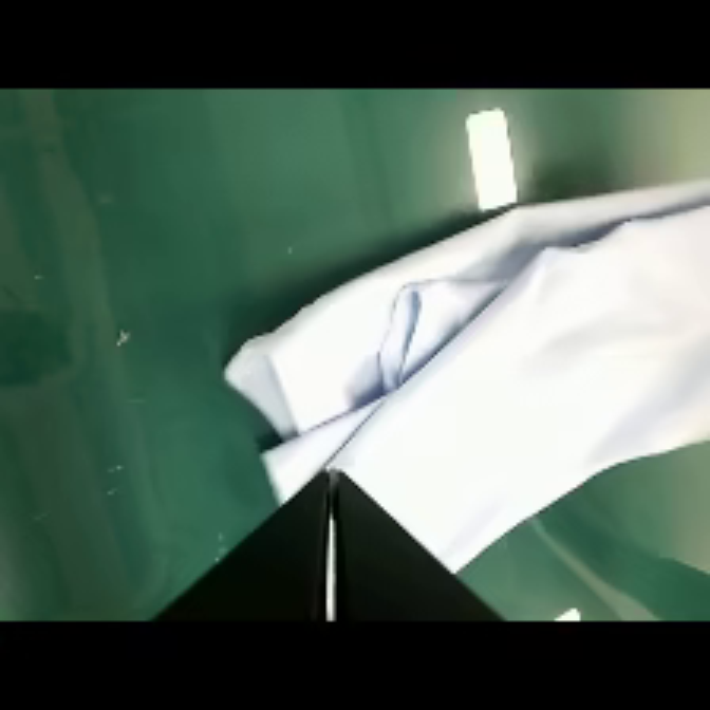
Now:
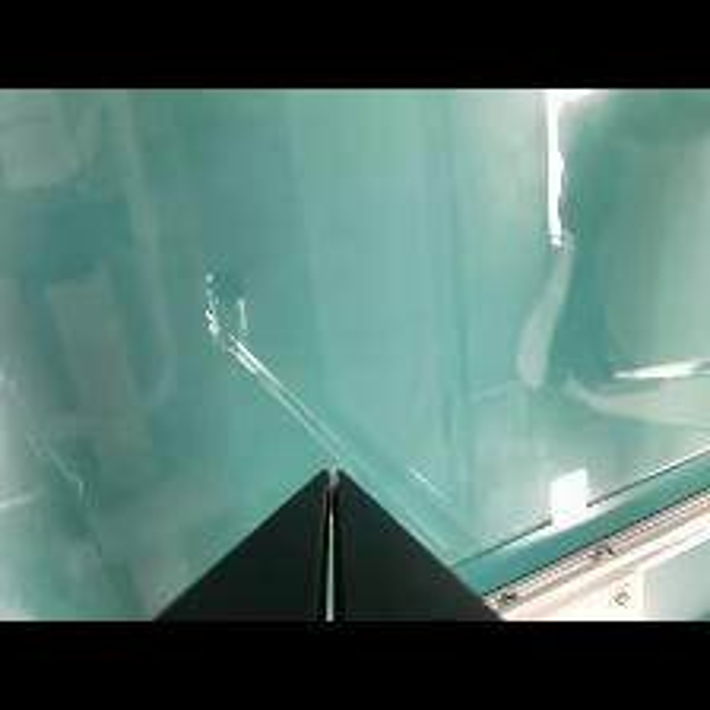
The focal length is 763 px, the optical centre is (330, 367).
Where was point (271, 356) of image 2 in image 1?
out of view
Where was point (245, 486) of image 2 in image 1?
out of view
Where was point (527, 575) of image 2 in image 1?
out of view
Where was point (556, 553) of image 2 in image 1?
out of view
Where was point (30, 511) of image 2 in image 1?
out of view
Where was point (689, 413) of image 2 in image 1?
out of view
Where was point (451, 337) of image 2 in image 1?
out of view
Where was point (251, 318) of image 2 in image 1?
out of view
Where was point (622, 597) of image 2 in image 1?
out of view
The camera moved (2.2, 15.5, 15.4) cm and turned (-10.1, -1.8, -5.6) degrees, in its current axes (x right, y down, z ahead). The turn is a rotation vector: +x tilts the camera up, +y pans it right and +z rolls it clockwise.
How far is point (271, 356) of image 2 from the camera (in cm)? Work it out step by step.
Match in image 1: out of view, so can't triangulate
Depth by eye ~ 32.3 cm
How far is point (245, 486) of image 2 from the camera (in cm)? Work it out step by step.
Match in image 1: out of view, so can't triangulate
Depth by eye ~ 34.0 cm
